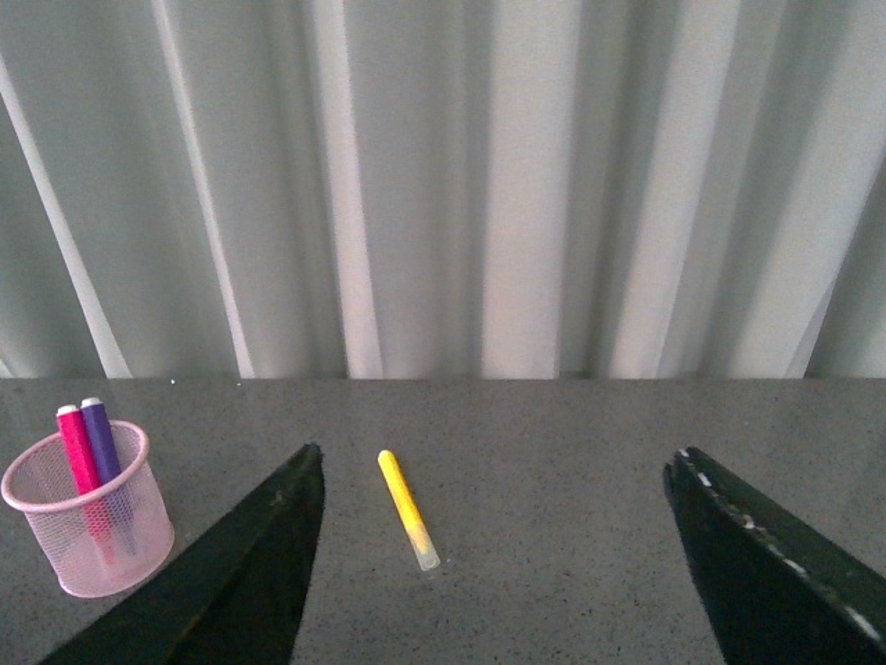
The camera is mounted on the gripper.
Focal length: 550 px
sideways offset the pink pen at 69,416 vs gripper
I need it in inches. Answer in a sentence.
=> The lateral move that lines the hand up with the pink pen at 69,416 is 11.0 in to the left.
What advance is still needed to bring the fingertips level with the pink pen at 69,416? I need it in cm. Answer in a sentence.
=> Only counting the approach direction, the pink pen at 69,416 is forward of the fingertip plane by 23.8 cm.
